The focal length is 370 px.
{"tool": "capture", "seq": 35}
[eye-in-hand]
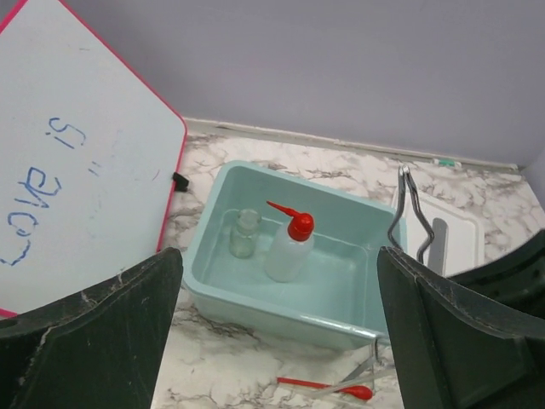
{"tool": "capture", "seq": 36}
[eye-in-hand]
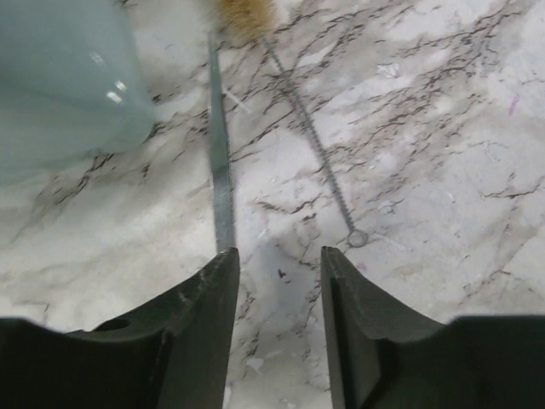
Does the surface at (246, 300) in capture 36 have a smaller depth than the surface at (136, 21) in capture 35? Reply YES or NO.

YES.

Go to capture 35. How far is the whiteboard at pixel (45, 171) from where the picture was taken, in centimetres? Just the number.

45.1

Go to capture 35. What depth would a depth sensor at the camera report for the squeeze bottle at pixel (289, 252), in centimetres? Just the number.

53.8

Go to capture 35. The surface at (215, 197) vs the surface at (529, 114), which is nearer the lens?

surface at (215, 197)

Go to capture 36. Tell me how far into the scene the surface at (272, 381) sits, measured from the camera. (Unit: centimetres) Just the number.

18.2

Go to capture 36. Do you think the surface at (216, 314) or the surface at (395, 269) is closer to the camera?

surface at (216, 314)

